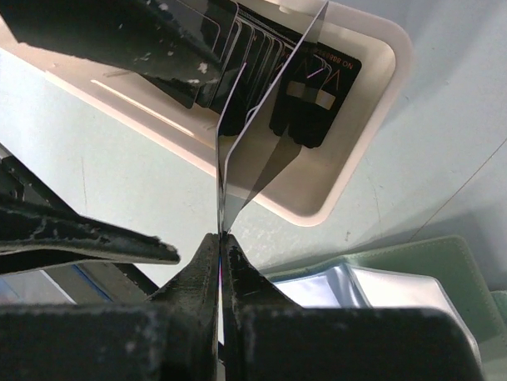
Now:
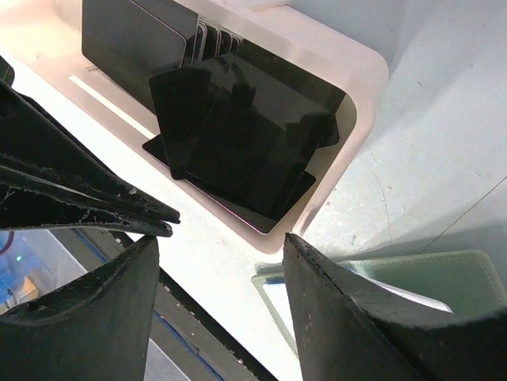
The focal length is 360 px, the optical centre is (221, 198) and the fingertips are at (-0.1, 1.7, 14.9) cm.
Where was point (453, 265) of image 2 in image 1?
[436, 249]
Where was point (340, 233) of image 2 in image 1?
[336, 231]
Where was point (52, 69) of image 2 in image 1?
[71, 74]
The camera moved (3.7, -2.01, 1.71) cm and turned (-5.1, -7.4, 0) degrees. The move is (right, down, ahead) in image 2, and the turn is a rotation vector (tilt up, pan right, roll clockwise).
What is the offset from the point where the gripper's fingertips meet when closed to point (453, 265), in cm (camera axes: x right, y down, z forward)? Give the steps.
Match in image 1: (436, 249)
Lens distortion: small
Without the rotation = (436, 249) rotated by (5.1, 7.4, 0) degrees = (502, 220)
Parallax in x = 502 - 453 = 49 px
Pixels from centre = 502 - 221 = 281 px
Depth = (focal length * move right - pixels from centre * move ahead) / parallax = (360 * 3.7 - 281 * 1.71) / 49 = (1332 - 480.51) / 49 = 851.49 / 49 = 17.4 cm
Right of the camera ≈ 11.4 cm
Down from the camera ≈ 3.3 cm
From the fingertips = (right, down, depth) - fingertips = (11.4, 3.3, 17.4) - (-0.1, 1.7, 14.9) = (11.5, 1.6, 2.5) cm
If I closed now, would that point be between the fingertips? no
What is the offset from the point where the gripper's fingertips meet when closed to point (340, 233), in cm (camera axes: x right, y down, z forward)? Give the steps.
Match in image 1: (336, 231)
Lens distortion: small
Without the rotation = (336, 231) rotated by (5.1, 7.4, 0) degrees = (389, 200)
Parallax in x = 389 - 340 = 49 px
Pixels from centre = 389 - 221 = 168 px
Depth = (focal length * move right - pixels from centre * move ahead) / parallax = (360 * 3.7 - 168 * 1.71) / 49 = (1332 - 287.28) / 49 = 1044.72 / 49 = 21.3 cm
Right of the camera = (x - centre x) * depth / focal length = (340 - 221) * 21.3 / 360 = 7.0 cm
Down from the camera = (y - centre y) * depth / focal length = (233 - 198) * 21.3 / 360 = 2.1 cm
From the fingertips = (right, down, depth) - fingertips = (7.0, 2.1, 21.3) - (-0.1, 1.7, 14.9) = (7.1, 0.4, 6.4) cm
If I closed now, would that point be between the fingertips? no
